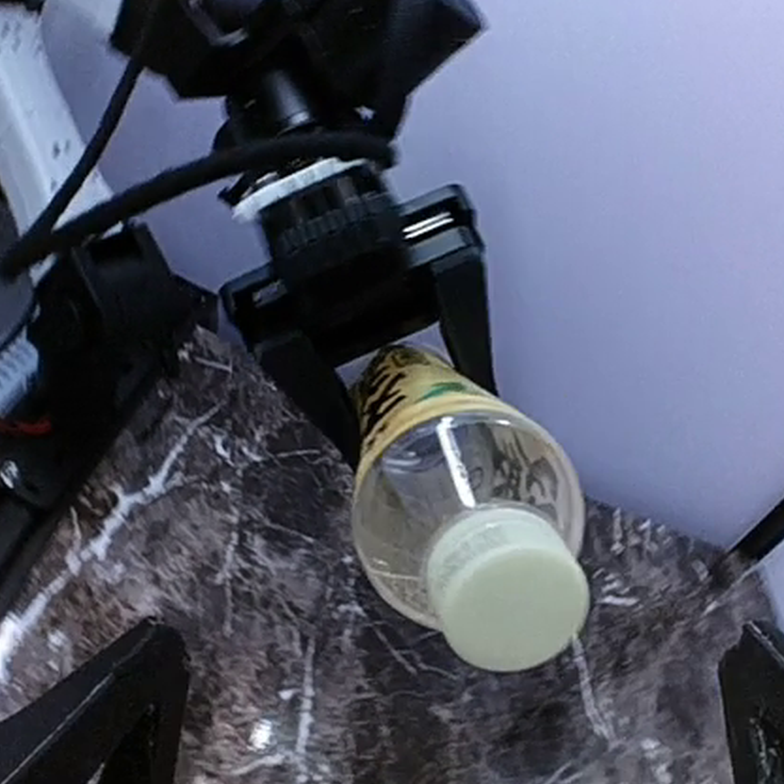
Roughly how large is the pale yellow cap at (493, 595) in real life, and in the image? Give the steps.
Physical size ≈ 2.8 cm
Edges: (441, 628), (568, 549)
Size in the image = √((568 − 441)² + (628 − 549)²) = 150 px
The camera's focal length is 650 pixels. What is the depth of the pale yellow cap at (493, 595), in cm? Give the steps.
Distance from the camera = focal length × physical size ÷ size in the image = 650 × 2.8 ÷ 150 = 12.1 cm
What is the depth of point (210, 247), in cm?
60.1
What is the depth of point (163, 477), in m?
0.42
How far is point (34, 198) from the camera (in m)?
0.33
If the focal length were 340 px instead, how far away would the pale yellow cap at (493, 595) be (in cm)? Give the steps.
Distance from the camera = focal length × physical size ÷ size in the image = 340 × 2.8 ÷ 150 = 6.3 cm
